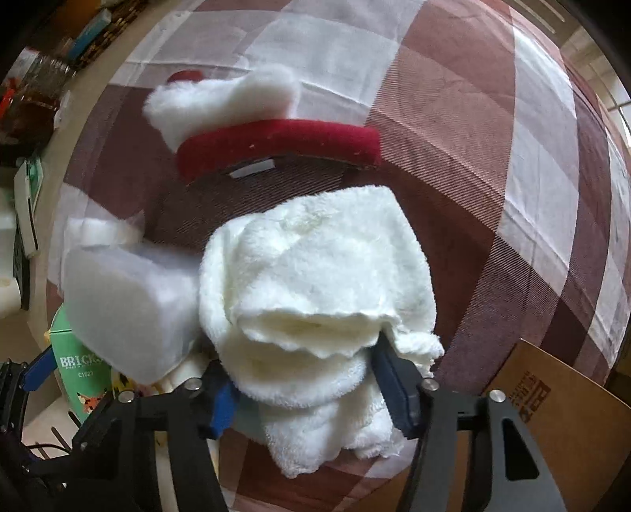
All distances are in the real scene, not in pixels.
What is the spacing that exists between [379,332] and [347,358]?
1.8 centimetres

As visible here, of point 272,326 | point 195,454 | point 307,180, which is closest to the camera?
point 195,454

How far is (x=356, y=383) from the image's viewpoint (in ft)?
0.344

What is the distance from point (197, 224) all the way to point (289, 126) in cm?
9.3

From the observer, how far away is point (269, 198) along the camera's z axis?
14.5cm

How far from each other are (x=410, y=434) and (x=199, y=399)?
7.6 cm

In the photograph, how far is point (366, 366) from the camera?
0.350 ft

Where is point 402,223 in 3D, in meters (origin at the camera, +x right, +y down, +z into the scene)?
(0.041, -0.022, 0.106)

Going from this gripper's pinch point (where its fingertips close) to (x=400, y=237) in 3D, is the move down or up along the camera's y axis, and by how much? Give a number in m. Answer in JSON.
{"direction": "up", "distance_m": 0.052}

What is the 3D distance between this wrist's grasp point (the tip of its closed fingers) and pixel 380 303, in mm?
48

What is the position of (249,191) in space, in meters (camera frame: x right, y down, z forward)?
(-0.041, -0.050, 0.145)

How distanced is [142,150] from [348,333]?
213 millimetres

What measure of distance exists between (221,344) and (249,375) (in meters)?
0.018

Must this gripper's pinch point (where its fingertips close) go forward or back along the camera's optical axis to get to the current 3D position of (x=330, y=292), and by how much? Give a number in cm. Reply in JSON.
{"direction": "back", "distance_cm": 4.1}

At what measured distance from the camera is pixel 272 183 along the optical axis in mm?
143

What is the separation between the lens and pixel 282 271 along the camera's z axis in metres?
0.090

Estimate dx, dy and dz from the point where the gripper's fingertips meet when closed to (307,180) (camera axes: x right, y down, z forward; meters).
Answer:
(-0.005, -0.091, 0.011)

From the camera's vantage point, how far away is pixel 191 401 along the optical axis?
68mm

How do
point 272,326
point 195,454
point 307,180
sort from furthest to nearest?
point 307,180, point 272,326, point 195,454

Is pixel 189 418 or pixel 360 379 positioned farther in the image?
pixel 360 379

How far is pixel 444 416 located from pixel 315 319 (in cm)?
5.8

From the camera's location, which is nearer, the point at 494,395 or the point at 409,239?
the point at 494,395

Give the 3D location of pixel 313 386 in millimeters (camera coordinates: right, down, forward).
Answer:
(0, 51, 97)

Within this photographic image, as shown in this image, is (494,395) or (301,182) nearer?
(494,395)

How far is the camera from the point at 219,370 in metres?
0.093

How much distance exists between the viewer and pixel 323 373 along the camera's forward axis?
0.099 metres

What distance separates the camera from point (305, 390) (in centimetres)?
9.6
